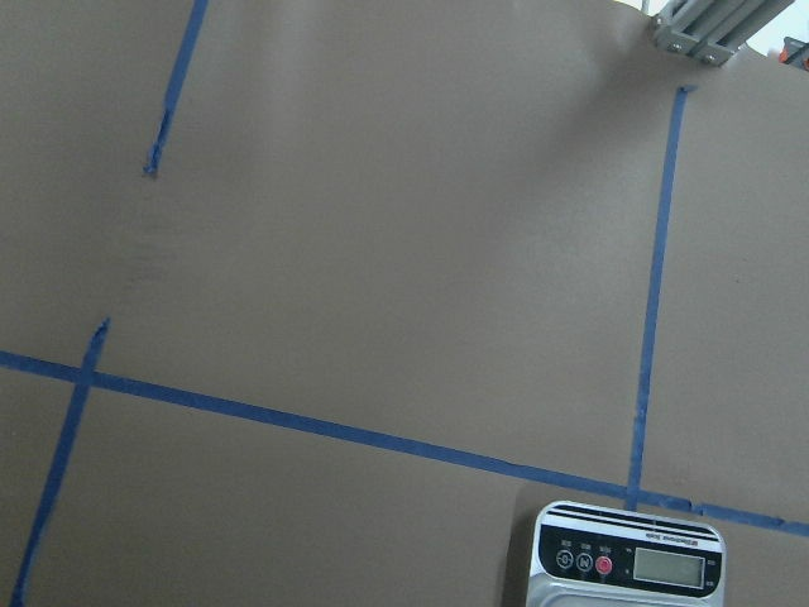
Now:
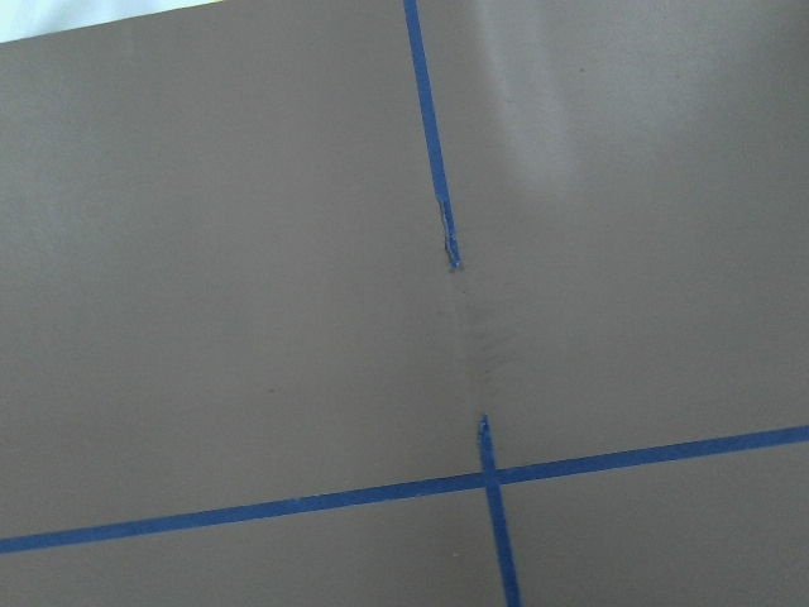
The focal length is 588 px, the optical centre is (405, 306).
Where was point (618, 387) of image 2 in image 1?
[244, 341]
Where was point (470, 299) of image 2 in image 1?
[148, 208]
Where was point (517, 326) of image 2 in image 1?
[179, 251]
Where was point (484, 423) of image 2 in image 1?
[104, 325]
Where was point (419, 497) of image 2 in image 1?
[5, 368]
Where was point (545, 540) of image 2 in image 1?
[108, 450]
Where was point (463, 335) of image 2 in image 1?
[124, 238]
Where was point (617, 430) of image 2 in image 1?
[224, 377]
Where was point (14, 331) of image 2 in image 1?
out of view
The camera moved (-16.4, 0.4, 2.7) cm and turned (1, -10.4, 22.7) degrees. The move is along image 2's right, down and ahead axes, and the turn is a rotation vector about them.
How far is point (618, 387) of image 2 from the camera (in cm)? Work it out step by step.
Match in image 1: (244, 341)
Lens distortion: small
With the camera's turn undone = (244, 341) rotated by (-1, 10.4, -22.7) degrees = (379, 387)
Disparity in x = 379 - 618 = -239 px
Pixels from centre = 379 - 405 = -26 px
Depth = (focal length * move right - pixels from centre * move ahead) / disparity = (588 * (-16.4) - (-26) * 2.7) / (-239) = (-9643.2 - (-70.2)) / (-239) = -9573 / (-239) = 40.1 cm
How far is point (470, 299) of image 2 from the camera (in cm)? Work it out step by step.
Match in image 1: (148, 208)
Lens distortion: small
With the camera's turn undone = (148, 208) rotated by (-1, 10.4, -22.7) degrees = (250, 304)
Disparity in x = 250 - 470 = -220 px
Pixels from centre = 250 - 405 = -155 px
Depth = (focal length * move right - pixels from centre * move ahead) / disparity = (588 * (-16.4) - (-155) * 2.7) / (-220) = (-9643.2 - (-418.5)) / (-220) = -9224.7 / (-220) = 41.9 cm
